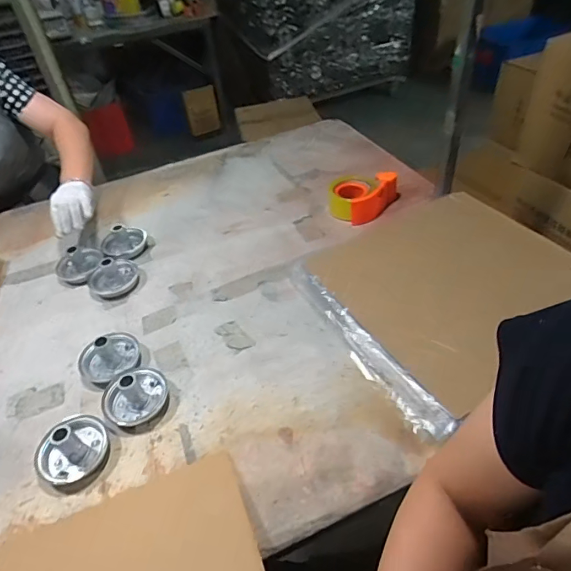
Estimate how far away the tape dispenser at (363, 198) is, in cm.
95.7
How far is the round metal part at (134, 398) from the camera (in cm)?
63.6
